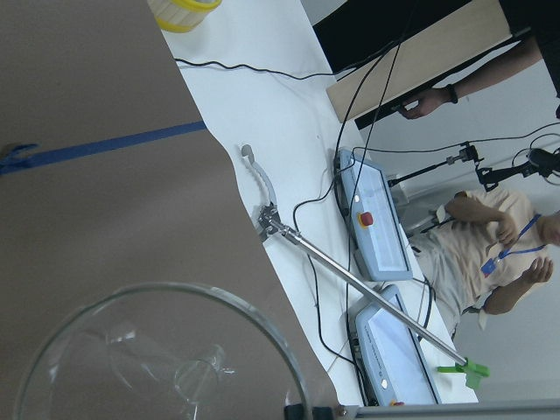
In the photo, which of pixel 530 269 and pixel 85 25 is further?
pixel 530 269

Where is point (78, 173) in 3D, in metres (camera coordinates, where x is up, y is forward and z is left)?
(0.030, 0.319, 0.158)

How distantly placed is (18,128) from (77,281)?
120 mm

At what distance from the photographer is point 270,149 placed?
0.726 meters

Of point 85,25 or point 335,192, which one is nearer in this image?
point 85,25

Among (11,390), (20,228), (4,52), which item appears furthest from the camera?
(4,52)

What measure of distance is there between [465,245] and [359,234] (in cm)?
122.6

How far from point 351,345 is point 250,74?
0.524 meters

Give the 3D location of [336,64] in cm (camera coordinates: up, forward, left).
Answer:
(41.4, 114.0, -15.8)

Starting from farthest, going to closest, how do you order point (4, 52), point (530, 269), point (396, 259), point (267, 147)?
point (530, 269)
point (396, 259)
point (267, 147)
point (4, 52)

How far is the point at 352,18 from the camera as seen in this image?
109.3cm

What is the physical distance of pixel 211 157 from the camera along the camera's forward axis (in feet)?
1.438

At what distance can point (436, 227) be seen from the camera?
6.414ft

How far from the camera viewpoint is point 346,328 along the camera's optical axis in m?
0.730

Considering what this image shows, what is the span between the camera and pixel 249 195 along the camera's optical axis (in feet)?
2.080

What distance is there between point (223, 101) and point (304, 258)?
0.294 metres

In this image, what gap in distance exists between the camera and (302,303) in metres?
0.657

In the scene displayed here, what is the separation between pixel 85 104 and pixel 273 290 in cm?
25.9

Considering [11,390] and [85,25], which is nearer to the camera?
[11,390]

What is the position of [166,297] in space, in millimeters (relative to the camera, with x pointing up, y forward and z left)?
(-70, 328, 91)

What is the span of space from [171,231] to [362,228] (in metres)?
0.539

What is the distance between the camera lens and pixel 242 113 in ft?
2.282

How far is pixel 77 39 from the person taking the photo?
358 mm
